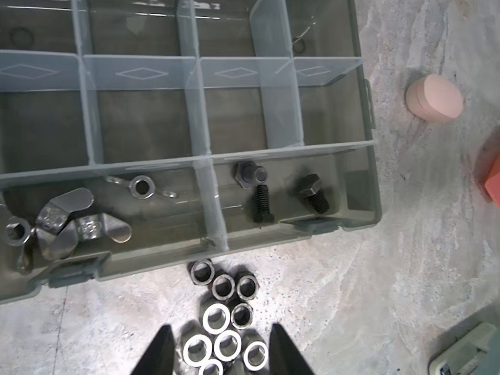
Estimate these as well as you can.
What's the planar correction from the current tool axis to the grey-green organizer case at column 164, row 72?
3.9 cm to the left / 6.7 cm up

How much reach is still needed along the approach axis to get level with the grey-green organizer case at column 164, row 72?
14.8 cm

